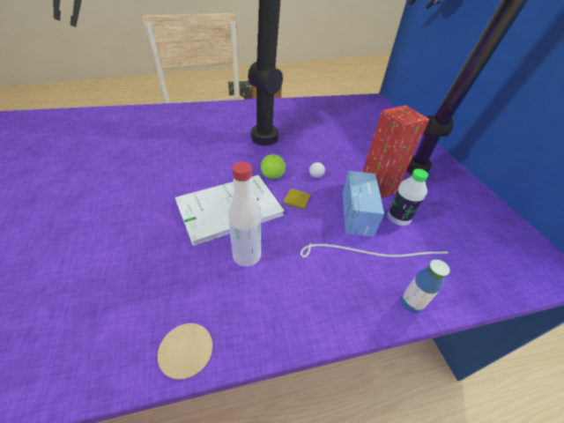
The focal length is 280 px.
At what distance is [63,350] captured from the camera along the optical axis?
0.456m

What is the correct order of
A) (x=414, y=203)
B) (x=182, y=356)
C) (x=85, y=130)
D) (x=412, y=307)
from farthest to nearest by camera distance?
(x=85, y=130)
(x=414, y=203)
(x=412, y=307)
(x=182, y=356)

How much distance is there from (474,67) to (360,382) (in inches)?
40.44

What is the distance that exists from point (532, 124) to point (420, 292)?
54.9 cm

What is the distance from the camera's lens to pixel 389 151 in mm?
658

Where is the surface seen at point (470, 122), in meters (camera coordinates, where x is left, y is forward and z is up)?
(-0.570, 0.854, 0.271)

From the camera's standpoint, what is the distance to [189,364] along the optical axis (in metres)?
0.448

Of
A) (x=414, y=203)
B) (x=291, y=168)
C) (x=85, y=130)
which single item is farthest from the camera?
(x=85, y=130)

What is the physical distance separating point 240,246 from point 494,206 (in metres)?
0.700

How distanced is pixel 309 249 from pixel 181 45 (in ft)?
4.090

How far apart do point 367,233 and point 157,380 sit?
1.633 ft

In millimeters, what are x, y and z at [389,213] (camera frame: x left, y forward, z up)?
(-269, 708, -6)

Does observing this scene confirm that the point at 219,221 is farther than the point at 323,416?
No

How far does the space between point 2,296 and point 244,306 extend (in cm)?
44.1

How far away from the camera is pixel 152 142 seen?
2.943 ft

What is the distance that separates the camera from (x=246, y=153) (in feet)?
2.887

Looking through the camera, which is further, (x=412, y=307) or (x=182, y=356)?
(x=412, y=307)

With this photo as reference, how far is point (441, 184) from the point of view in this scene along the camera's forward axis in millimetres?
822

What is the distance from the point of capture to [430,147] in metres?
0.787

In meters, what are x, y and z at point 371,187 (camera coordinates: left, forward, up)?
(-0.213, 0.671, 0.058)

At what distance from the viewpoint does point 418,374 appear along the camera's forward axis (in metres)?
1.050

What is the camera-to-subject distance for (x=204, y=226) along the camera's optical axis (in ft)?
2.092

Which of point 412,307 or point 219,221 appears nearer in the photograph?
point 412,307
